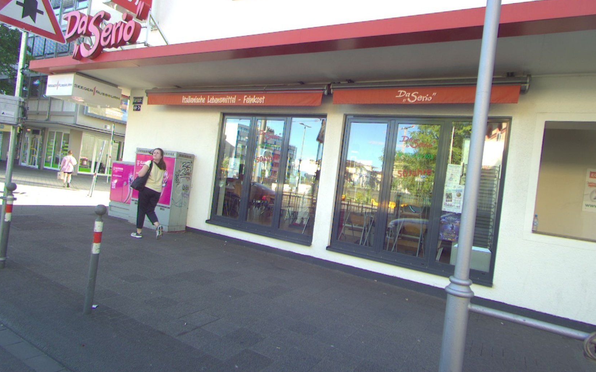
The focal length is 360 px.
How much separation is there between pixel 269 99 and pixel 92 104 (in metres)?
5.42

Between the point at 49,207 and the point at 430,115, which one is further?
the point at 49,207

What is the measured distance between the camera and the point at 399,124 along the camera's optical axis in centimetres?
595

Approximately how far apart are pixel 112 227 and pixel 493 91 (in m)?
7.94

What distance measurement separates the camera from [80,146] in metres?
25.3

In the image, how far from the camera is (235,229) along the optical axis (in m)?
7.51

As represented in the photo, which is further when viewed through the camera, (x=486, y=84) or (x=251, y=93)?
(x=251, y=93)

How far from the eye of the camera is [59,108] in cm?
2617

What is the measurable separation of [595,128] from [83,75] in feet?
34.0

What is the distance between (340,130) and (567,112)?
11.0 ft

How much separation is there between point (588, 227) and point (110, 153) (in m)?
28.7

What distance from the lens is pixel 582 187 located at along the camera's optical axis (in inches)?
243

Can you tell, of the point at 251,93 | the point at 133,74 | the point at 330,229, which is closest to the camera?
the point at 330,229

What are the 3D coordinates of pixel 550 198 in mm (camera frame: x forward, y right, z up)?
(6386, 4634, -216)

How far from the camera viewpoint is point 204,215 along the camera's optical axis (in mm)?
8056

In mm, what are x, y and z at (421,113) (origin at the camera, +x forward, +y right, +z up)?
(5688, 2000, 1121)

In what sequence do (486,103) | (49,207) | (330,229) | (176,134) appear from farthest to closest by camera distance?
1. (49,207)
2. (176,134)
3. (330,229)
4. (486,103)

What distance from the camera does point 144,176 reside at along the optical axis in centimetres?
678

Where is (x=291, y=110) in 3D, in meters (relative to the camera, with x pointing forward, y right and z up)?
(6.98, -0.12, 1.42)

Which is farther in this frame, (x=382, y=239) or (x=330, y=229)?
(x=330, y=229)

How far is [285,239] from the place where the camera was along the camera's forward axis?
6.82 m

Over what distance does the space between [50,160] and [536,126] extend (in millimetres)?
31119

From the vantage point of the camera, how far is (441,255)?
6144mm
